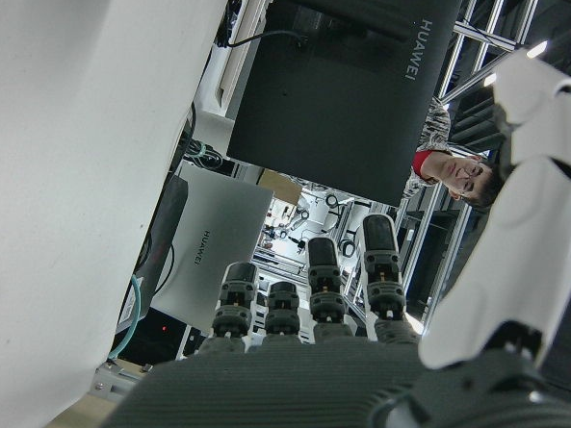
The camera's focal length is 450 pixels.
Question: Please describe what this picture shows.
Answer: A robotic hand with its fingers extended appears in front of a pale surface, a silver panel and a dark screen both marked with a brand name, and a person in a red top amid metal framework, all seen at a tilted angle.

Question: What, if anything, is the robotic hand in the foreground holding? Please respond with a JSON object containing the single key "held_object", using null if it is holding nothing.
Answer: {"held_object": null}

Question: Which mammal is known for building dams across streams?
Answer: The beaver

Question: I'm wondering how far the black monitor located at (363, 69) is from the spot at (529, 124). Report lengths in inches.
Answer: 28.4

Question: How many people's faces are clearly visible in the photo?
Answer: One face

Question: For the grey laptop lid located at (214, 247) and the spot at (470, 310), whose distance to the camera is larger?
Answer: grey laptop lid located at (214, 247)

